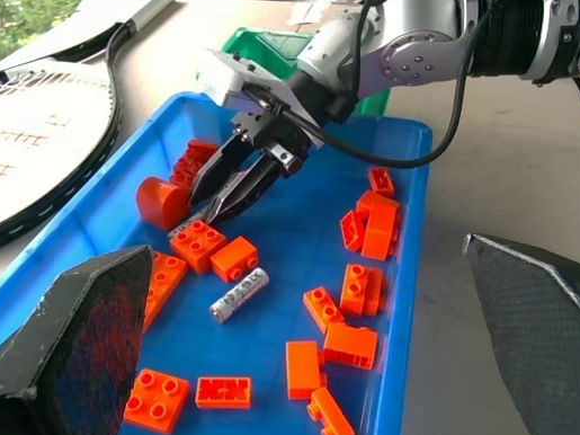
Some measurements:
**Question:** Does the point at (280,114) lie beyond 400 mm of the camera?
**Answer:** No

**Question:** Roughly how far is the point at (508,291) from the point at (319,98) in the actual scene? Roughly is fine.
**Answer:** Roughly 252 mm in a straight line.

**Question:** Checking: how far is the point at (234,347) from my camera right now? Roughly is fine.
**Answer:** About 273 mm from the camera.

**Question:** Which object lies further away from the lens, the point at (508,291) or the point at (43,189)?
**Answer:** It would be the point at (43,189).

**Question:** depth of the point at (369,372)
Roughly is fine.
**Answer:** I'd estimate 258 mm.

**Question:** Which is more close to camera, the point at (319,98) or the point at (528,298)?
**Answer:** The point at (528,298).

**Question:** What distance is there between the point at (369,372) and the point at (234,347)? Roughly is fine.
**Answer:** About 83 mm apart.

